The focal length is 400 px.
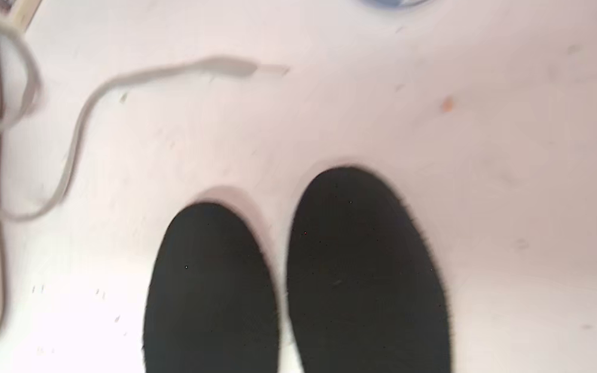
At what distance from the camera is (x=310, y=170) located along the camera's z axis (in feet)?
0.783

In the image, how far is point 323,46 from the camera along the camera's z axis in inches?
9.85

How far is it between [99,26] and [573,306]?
0.308 m

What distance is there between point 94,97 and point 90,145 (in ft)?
0.094

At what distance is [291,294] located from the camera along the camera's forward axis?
8.79 inches

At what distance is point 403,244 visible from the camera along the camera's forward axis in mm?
225

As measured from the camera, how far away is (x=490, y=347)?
0.221 m

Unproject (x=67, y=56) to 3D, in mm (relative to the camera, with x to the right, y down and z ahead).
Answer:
(-153, -80, 252)

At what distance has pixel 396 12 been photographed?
0.253 m

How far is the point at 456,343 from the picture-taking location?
0.222 meters

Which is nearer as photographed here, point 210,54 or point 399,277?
point 399,277

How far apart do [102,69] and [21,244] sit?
0.388ft

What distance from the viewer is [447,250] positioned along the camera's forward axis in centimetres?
23.0

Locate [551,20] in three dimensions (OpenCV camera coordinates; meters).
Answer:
(0.129, -0.079, 0.250)

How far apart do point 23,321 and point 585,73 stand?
34.5 cm

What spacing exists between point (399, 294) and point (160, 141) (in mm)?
161

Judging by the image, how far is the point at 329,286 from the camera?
223mm

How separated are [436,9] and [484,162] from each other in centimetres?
8.4

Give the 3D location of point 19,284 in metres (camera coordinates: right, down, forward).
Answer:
(-0.179, 0.058, 0.226)
